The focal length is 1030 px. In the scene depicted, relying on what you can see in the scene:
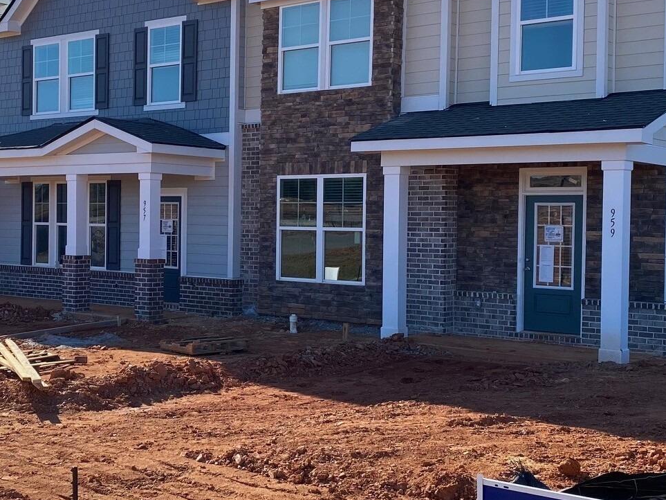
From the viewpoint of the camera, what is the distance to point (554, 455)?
932cm

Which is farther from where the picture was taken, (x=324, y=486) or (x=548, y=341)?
(x=548, y=341)

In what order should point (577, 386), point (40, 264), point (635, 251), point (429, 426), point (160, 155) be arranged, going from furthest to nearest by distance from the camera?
point (40, 264) > point (160, 155) > point (635, 251) > point (577, 386) > point (429, 426)

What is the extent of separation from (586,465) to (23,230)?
61.5 feet

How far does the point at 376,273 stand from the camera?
18.7 meters

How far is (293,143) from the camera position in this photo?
1959 cm

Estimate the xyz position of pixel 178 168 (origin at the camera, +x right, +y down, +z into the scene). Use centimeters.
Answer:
(-305, -161, 2014)

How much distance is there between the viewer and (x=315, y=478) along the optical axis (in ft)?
29.0

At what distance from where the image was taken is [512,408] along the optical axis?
1187cm

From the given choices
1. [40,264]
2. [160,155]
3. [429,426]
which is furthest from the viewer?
[40,264]

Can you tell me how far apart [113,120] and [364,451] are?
12.5 meters

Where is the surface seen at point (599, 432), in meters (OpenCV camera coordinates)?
(2.61, 1.79, 10.49)

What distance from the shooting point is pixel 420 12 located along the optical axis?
59.8ft

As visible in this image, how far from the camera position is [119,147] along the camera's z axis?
2008cm

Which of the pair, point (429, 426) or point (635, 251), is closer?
point (429, 426)

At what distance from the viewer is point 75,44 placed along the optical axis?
2352 cm

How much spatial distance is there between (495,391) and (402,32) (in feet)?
25.4

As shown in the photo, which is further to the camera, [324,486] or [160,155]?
[160,155]

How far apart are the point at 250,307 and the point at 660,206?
831 centimetres

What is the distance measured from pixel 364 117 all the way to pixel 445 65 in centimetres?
169

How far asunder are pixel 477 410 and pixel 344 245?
776cm

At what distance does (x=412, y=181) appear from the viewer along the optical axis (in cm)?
1794

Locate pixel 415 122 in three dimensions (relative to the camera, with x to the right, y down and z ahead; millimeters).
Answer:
(1366, -2141, 17376)
